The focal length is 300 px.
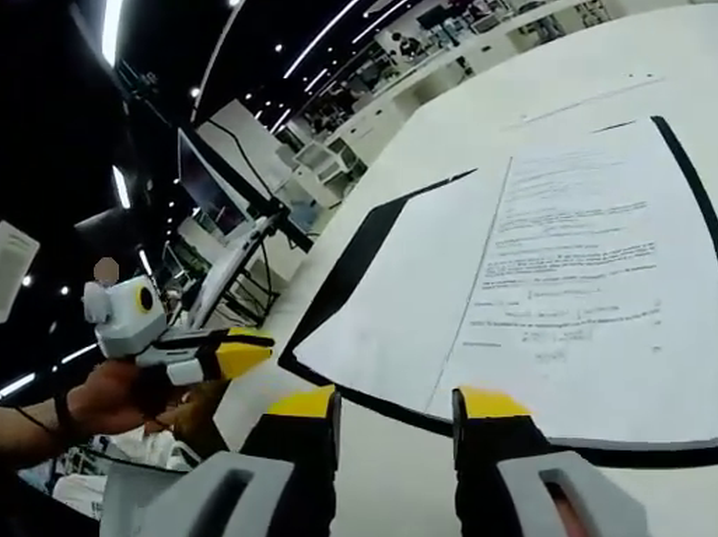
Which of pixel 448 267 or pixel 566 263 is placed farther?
pixel 448 267

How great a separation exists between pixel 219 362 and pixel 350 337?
0.137m

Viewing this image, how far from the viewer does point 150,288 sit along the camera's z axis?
0.815 ft

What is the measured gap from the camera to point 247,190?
0.657 metres

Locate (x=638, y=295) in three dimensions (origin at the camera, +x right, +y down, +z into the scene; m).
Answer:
(0.155, 0.017, 0.110)

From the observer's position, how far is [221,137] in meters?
3.940

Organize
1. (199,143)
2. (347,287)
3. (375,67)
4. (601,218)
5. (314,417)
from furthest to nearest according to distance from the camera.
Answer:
(375,67)
(199,143)
(347,287)
(601,218)
(314,417)

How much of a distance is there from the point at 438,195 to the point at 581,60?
45.5 centimetres

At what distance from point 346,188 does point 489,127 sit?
10.201ft

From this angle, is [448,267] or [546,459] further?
[448,267]

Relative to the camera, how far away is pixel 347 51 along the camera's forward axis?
446.4 cm

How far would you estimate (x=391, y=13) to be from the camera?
4037mm

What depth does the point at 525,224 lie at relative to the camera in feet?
0.724

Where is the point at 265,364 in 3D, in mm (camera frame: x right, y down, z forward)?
(-152, 152, 439)

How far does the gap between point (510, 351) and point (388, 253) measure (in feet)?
0.770

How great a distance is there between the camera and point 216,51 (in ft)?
8.229

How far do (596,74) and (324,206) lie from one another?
3542mm

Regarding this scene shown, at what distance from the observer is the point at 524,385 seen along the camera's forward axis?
0.139 metres

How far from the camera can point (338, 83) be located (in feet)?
14.923

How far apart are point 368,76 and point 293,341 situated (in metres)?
5.390

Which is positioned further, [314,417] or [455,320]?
[455,320]

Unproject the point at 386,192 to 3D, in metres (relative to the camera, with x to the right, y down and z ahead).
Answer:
(0.053, -0.147, 0.556)

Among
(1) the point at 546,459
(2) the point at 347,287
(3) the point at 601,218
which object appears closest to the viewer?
(1) the point at 546,459
